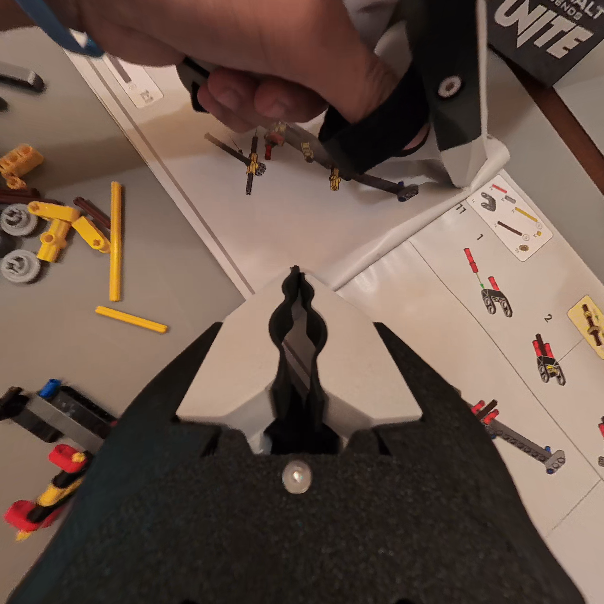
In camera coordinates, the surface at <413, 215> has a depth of 5.7in.
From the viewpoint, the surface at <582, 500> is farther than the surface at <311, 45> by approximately 2.7in.
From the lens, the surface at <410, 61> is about 3.5in away.
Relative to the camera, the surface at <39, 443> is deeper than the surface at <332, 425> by 2.4in.
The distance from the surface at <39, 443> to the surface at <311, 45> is 8.6in.
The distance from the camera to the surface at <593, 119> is 7.4in.
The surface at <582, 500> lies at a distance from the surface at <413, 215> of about 7.6in.
